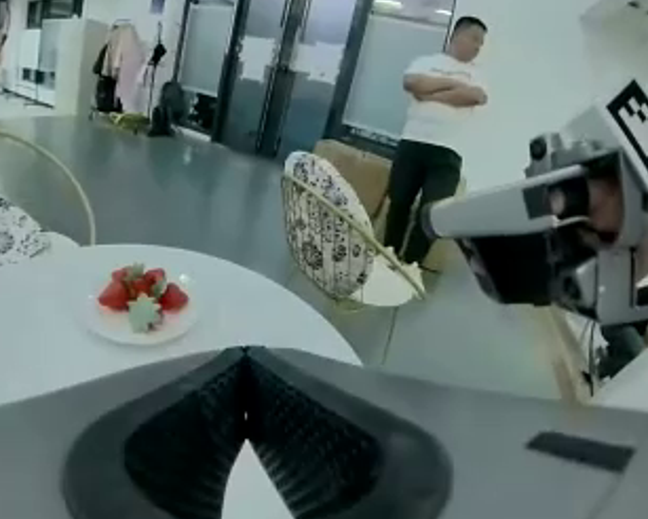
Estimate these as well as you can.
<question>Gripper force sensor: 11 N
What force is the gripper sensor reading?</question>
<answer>11 N</answer>
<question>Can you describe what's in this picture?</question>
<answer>A gripper is in front of a round white table with a plate of red fruit on it, while a man stands with his arms crossed near a patterned chair in a room with glass doors.</answer>
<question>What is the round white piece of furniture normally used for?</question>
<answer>Putting things on</answer>
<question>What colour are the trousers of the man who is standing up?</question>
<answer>His trousers are black.</answer>
<question>Along the viewing direction, how far away is the strawberries seen at (x=144, y=287)? A rough figure will do. Answer in a sentence.</question>
<answer>The depth of the strawberries seen at (x=144, y=287) is 0.3 meters.</answer>
